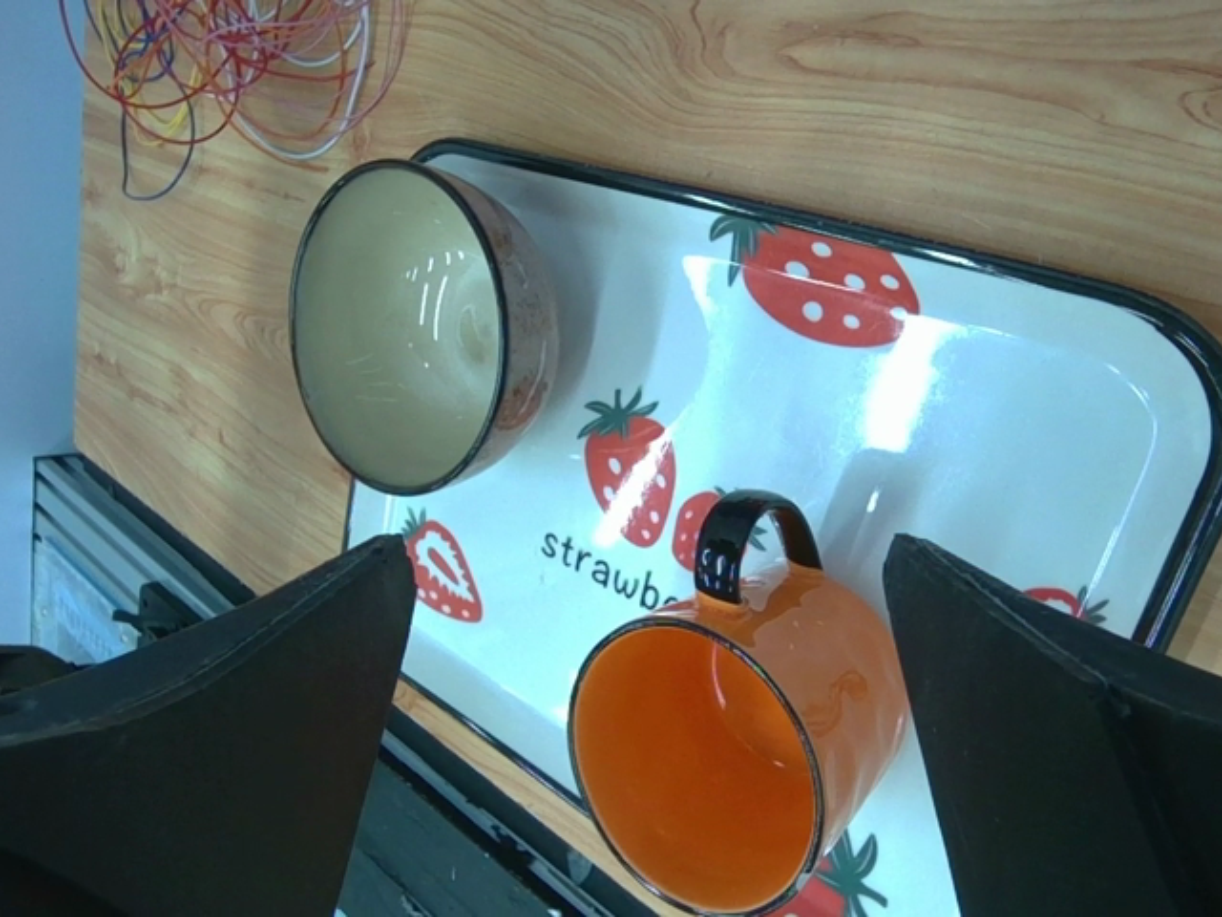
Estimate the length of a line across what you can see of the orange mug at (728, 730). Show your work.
Real size ≈ 11.2 cm
Opposite edges: (620, 858), (848, 590)
Size in pixels = √((848 - 620)² + (858 - 590)²) = 352 px
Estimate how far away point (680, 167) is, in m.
0.316
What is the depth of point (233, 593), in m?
0.550
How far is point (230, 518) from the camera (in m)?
0.540
